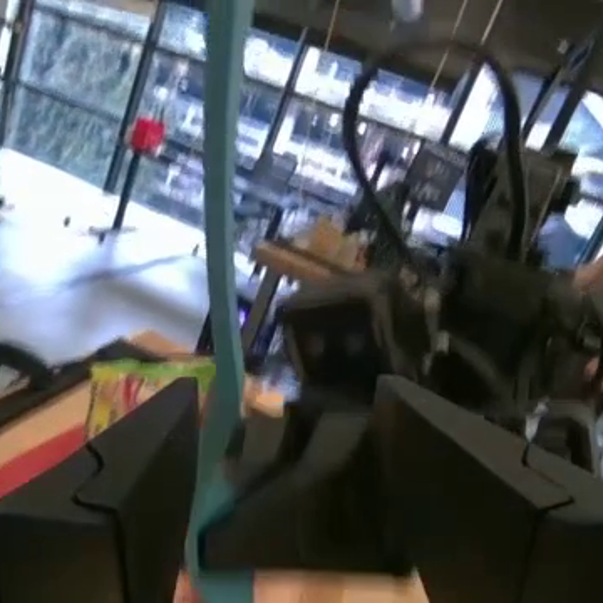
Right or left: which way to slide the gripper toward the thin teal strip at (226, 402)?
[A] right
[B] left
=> B
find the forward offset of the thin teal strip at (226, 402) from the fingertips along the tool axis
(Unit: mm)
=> 13 millimetres
